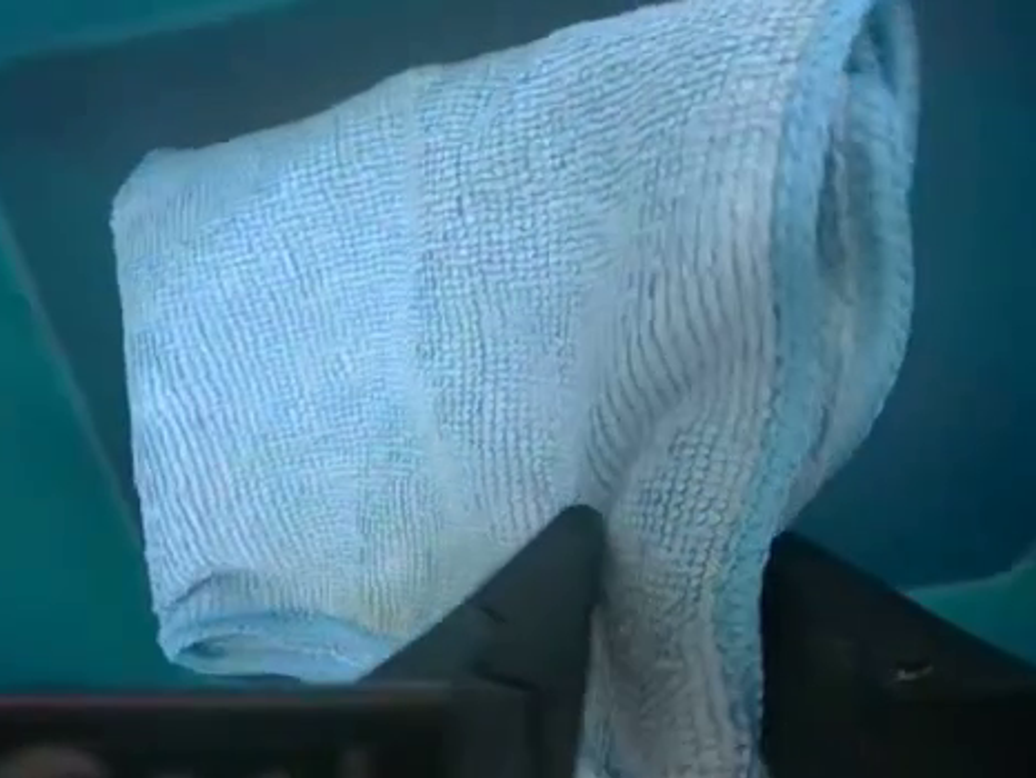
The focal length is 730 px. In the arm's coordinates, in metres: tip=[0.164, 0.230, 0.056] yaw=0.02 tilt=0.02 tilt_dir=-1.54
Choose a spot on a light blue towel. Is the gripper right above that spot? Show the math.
Light blue towel: pixel (519, 292)
Where the gripper would land: (656, 526)
Error right in the image ≈ -0.021 m
Error up in the image ≈ 0.030 m
Image right, in the arm's axes = (cos(yaw), sin(yaw)) = (cos(0.02), sin(0.02)) = (1.000, 0.020)
Image up, in the arm's axes = (-sin(yaw), cos(yaw)) = (-0.020, 1.000)
Move = error right × image right + error up × image up = -0.021 × (1.000, 0.020) + 0.030 × (-0.020, 1.000) = (-0.022, 0.030) m
Goal = tip + move = (0.164, 0.230) + (-0.022, 0.030) = (0.142, 0.260) m
Length of the move = √((-0.022)² + 0.030²) = 0.037 m
Lined up (within 0.02 m)? 0.037 ≥ 0.02, so no
